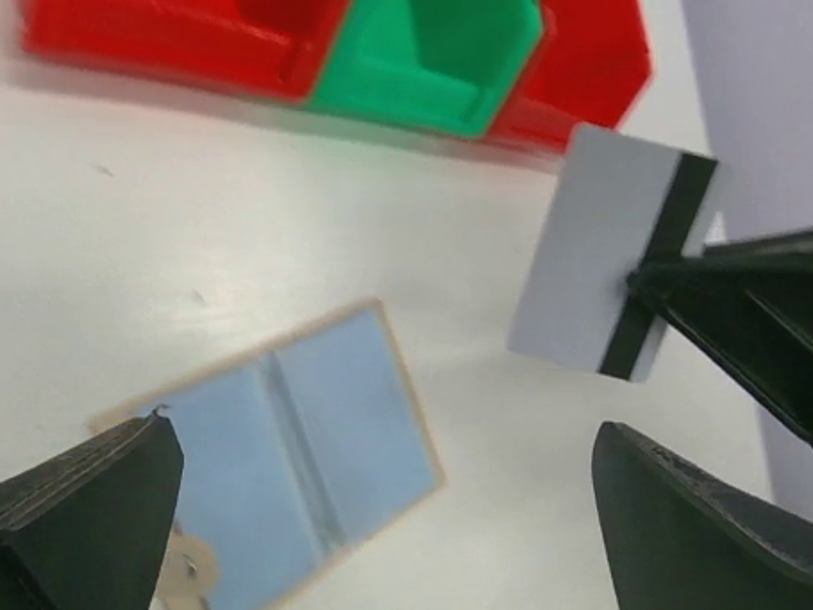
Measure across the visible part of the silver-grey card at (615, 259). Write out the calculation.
Actual size: about 8.2 cm
Edges: (580, 369), (654, 143)
Apparent size = sqrt((654 - 580)^2 + (369 - 143)^2) = 238 px
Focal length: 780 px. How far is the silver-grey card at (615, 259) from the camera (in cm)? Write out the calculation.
Depth = focal length * actual size / apparent size = 780 * 8.2 / 238 = 26.9 cm
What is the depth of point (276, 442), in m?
0.337
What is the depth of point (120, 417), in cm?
29.2
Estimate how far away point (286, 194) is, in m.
0.362
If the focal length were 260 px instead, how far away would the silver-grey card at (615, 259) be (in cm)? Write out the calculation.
Depth = focal length * actual size / apparent size = 260 * 8.2 / 238 = 9.0 cm
